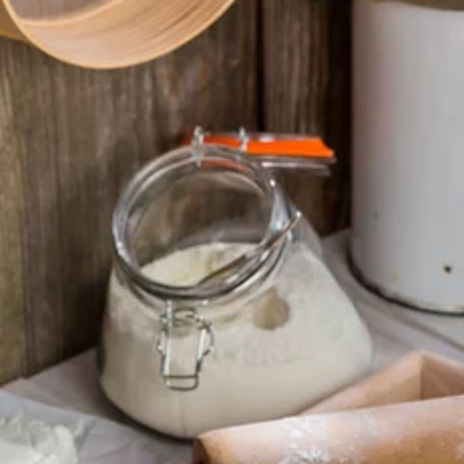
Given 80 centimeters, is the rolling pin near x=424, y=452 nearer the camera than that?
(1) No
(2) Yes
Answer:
(1) No
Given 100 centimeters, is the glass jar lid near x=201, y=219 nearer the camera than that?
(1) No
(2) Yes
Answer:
(1) No
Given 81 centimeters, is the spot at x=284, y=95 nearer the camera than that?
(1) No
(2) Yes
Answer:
(1) No
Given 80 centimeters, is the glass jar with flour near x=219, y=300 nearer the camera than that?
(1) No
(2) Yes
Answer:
(1) No
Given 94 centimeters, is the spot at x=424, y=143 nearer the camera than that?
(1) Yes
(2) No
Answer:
(2) No
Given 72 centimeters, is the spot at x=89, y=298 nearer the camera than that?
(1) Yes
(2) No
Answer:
(2) No
